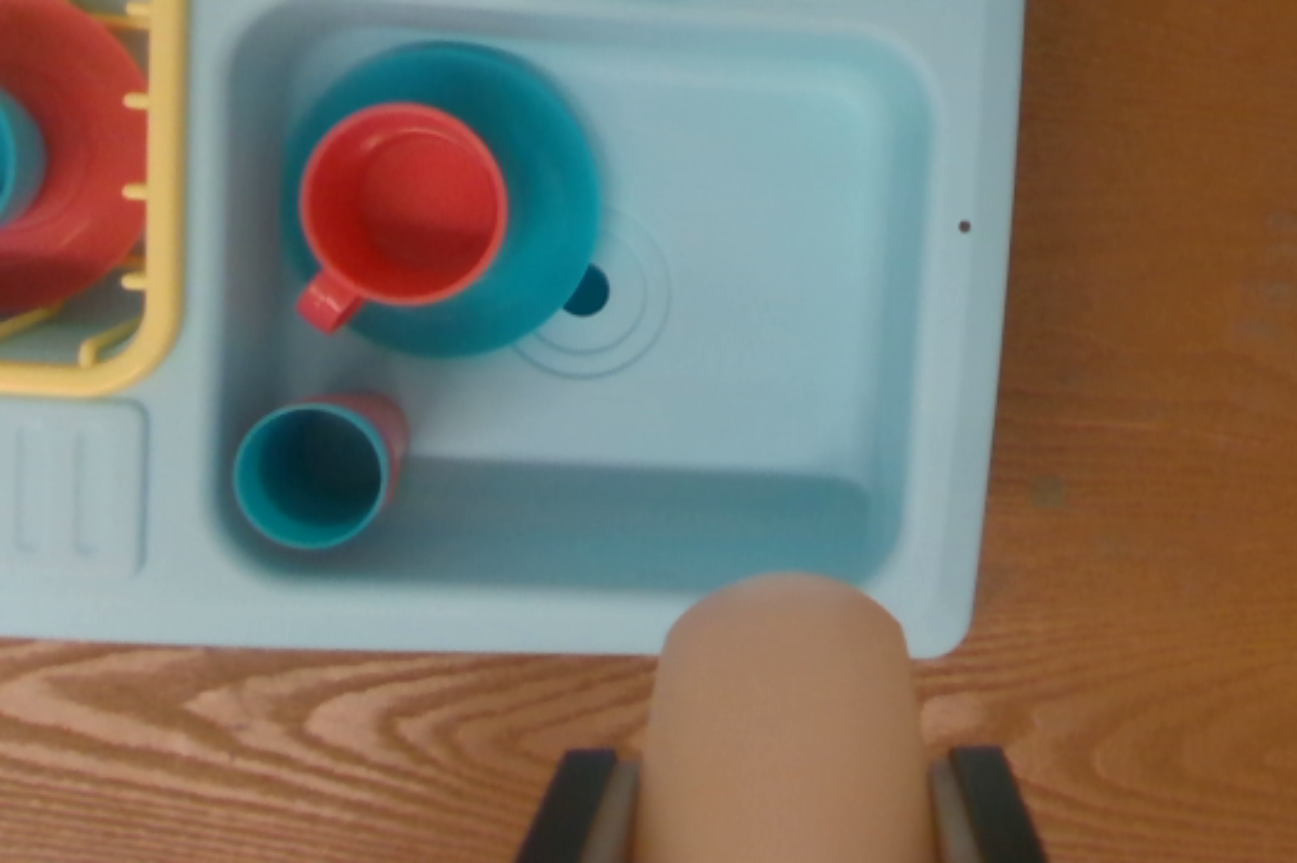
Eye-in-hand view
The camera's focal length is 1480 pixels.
Quick check: the red cup at x=403, y=203 wider than 100 mm? Reply YES or NO.
=> NO.
